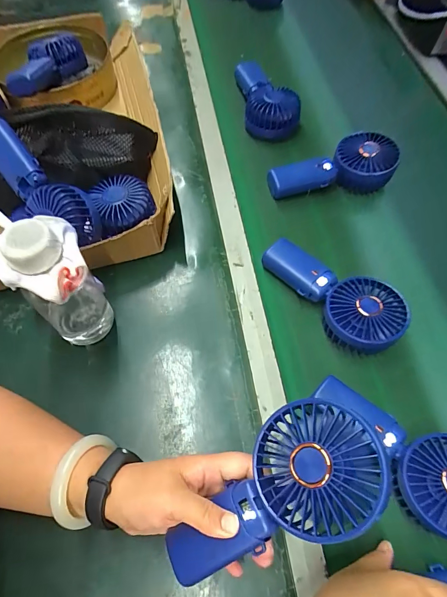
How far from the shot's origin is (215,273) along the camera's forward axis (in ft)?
1.410

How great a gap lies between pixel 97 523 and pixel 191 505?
3.65 inches

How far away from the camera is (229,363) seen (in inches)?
14.65

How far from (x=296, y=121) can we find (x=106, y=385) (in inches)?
19.77

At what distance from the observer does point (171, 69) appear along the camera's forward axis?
0.659 m

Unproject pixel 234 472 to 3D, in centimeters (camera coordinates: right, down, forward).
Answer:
(0.9, 13.8, 25.0)

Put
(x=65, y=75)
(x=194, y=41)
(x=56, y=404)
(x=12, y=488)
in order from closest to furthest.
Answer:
(x=12, y=488) < (x=56, y=404) < (x=65, y=75) < (x=194, y=41)

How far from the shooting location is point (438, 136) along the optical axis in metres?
0.604

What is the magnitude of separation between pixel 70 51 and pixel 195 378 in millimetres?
553

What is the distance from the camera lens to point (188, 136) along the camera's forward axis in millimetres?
569

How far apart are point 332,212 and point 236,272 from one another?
19.7 cm

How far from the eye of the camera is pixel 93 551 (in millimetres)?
267

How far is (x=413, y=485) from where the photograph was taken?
28.9 cm

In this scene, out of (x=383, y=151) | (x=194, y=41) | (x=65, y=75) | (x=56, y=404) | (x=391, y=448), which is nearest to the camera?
(x=391, y=448)

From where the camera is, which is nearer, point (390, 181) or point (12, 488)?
point (12, 488)

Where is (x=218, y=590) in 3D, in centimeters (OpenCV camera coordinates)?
(-0.4, 25.0, 25.9)

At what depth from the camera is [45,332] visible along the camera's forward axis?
39.0 cm

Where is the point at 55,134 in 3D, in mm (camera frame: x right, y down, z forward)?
(-210, -199, 444)

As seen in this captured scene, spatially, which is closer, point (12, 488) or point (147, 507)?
point (147, 507)

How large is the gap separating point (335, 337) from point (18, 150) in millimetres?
421

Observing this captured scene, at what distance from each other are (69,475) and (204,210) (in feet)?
1.201

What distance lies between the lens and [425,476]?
29.4 centimetres
